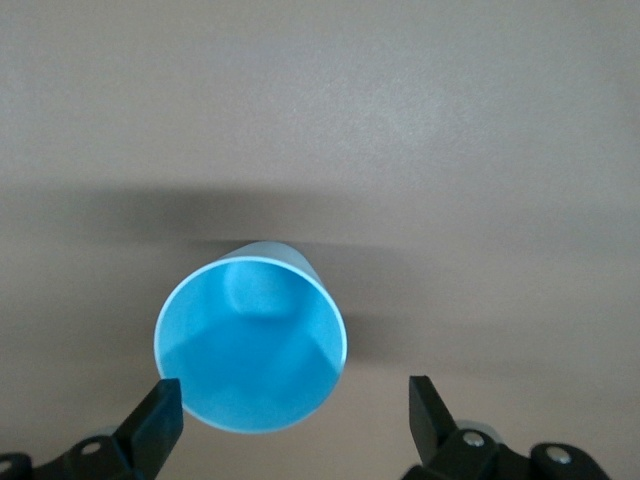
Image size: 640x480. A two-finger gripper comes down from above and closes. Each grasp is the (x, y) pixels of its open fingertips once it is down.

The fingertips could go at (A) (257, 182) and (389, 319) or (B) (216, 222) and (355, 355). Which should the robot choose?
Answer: B

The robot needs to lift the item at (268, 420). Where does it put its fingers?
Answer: [[160, 295], [350, 345]]

